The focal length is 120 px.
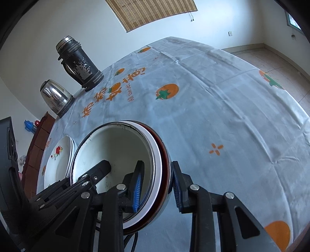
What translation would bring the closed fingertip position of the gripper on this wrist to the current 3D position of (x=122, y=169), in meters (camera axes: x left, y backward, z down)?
(0.042, -0.011, 0.008)

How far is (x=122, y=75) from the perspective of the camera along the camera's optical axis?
16.98 inches

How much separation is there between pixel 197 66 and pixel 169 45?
311mm

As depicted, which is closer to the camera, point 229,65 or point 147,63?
point 229,65

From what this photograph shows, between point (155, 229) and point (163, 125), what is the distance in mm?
163

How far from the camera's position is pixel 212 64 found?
250 mm

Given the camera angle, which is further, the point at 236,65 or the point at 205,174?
the point at 236,65

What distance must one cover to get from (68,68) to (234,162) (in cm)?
72.3

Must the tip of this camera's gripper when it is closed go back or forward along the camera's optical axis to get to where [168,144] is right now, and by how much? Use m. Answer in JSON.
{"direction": "forward", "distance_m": 0.051}

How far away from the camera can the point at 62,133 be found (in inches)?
15.96

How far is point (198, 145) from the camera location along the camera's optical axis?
0.160 meters

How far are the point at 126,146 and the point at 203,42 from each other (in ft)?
7.284

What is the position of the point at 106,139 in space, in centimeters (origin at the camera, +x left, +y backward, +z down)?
(6.2, -13.7, 0.8)

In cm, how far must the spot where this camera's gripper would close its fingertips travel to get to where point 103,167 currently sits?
6.8

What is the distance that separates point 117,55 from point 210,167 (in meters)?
1.896

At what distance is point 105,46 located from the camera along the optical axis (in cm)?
127.8

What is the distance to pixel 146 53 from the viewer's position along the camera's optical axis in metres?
0.490

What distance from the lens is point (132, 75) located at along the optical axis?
1.254ft

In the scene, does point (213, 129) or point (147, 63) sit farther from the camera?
point (147, 63)

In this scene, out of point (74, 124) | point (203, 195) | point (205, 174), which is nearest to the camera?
point (203, 195)

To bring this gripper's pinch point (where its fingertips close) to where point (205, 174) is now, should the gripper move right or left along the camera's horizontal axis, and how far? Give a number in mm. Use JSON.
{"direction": "right", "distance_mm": 61}

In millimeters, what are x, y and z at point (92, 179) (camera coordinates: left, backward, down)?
(69, -109, 50)

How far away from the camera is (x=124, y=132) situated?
125 millimetres

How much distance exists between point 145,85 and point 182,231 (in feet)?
1.060

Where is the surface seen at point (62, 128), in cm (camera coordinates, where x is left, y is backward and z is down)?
(45.9, -44.6, -2.6)

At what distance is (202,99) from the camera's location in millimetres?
201

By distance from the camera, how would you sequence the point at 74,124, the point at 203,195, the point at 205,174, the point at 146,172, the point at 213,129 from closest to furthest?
the point at 203,195
the point at 146,172
the point at 205,174
the point at 213,129
the point at 74,124
